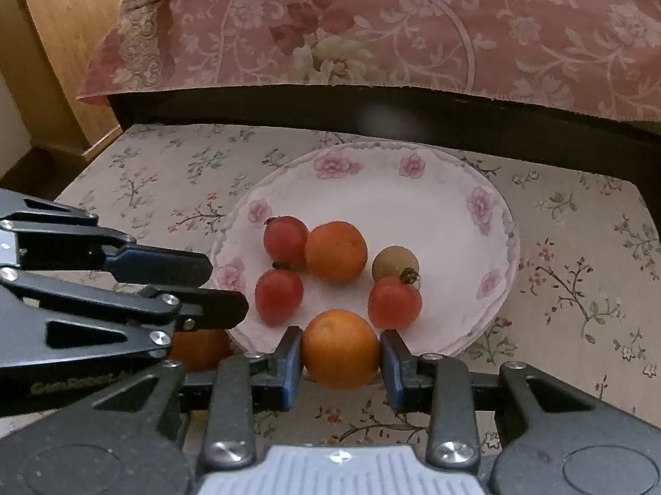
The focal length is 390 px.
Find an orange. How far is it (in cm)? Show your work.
Position in the image: (341, 347)
Opposite edges: (341, 309), (341, 389)
Apparent span = 389 − 309 = 80 px
True span ≈ 2.9 cm
Distance = focal length × true span / apparent span = 390 × 2.9 / 80 = 14.1 cm
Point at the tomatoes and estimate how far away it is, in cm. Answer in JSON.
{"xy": [394, 303], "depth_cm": 19.1}
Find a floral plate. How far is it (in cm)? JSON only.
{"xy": [440, 209], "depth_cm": 25.4}
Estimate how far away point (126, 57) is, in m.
0.386
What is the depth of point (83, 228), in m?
0.147
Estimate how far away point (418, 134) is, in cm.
31.5
